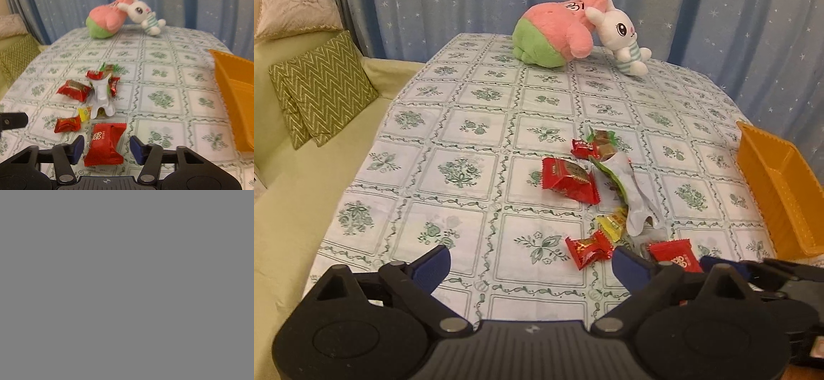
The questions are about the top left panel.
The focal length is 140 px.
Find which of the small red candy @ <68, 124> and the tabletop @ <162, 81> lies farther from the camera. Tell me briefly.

The tabletop is more distant.

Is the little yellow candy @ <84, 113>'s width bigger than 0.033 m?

nope

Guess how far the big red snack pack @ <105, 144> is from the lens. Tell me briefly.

It's roughly 0.156 m from the lens.

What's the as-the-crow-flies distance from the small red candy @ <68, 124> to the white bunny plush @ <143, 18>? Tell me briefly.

It comes to 0.449 m.

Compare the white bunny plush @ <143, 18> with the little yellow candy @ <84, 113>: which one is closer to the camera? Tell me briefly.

The little yellow candy sits closer.

